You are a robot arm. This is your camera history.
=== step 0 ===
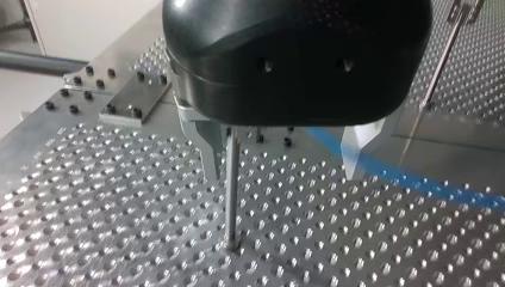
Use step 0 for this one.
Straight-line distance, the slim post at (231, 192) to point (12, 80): one thousand nine hundred seventeen millimetres.
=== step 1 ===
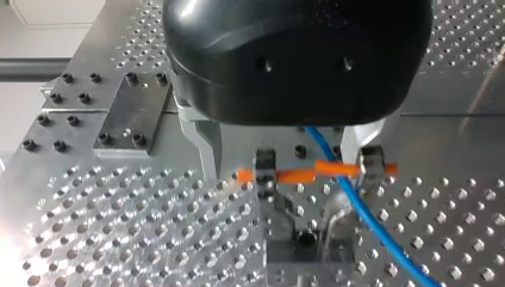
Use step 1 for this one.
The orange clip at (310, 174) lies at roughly ninety-three millimetres from the camera.
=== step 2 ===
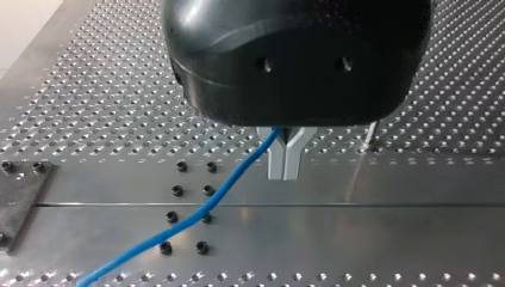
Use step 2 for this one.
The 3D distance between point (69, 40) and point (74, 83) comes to one hundred thirteen millimetres.
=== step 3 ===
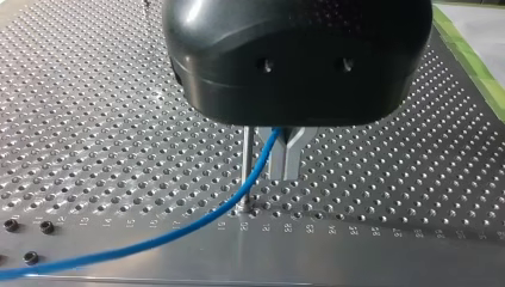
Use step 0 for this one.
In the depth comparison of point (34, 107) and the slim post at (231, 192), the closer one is the slim post at (231, 192).
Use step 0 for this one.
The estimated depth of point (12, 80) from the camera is one thousand seven hundred thirty-five millimetres.
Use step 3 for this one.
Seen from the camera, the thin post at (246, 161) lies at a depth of three hundred three millimetres.
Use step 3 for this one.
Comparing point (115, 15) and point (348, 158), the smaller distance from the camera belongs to point (348, 158).
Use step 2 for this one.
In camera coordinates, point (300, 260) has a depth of three hundred one millimetres.
